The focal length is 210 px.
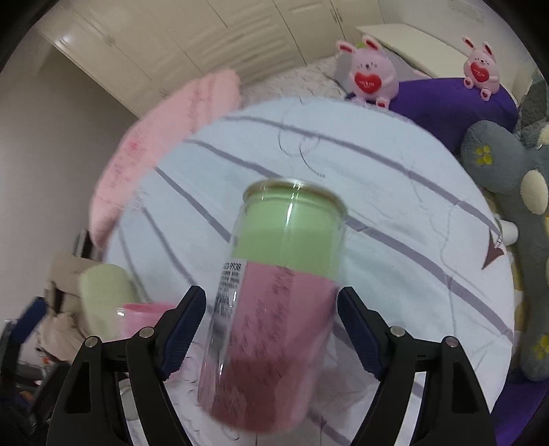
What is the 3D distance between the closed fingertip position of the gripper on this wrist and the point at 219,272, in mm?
72

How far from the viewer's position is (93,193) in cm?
192.0

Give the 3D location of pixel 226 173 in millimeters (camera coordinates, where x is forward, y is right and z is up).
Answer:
(228, -49, 70)

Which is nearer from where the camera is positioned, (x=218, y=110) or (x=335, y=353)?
(x=335, y=353)

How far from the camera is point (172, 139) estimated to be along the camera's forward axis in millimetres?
766

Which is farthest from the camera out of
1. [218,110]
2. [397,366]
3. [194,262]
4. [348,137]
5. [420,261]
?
[218,110]

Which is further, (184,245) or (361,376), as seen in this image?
(184,245)

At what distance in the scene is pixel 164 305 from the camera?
0.547 feet

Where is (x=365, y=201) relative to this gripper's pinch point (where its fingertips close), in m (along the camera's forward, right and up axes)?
(0.017, 0.071, 0.062)

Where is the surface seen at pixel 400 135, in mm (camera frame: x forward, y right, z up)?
(151, 119, 91)

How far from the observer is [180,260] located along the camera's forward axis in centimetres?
21.1

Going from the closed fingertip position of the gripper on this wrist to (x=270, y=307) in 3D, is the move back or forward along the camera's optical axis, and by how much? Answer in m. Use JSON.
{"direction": "back", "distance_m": 0.041}

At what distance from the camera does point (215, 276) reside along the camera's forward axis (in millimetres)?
185

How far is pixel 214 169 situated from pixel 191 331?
0.198 meters

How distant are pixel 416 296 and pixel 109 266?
0.308m

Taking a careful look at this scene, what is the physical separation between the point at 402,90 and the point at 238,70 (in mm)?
1535

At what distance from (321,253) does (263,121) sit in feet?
0.675

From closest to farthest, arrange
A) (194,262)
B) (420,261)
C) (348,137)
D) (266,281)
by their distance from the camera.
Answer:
1. (266,281)
2. (420,261)
3. (348,137)
4. (194,262)

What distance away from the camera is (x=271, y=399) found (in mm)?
78

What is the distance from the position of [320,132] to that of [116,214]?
940 millimetres

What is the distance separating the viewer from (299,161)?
0.189 meters

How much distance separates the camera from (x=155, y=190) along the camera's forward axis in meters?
0.293

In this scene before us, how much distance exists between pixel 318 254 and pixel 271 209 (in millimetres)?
32

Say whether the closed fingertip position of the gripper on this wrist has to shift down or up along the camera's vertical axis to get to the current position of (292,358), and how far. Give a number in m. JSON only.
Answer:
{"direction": "down", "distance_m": 0.020}

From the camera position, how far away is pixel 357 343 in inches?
3.28

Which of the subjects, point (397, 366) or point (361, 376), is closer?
point (397, 366)

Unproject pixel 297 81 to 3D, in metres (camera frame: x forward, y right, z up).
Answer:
(0.981, 0.157, 0.893)
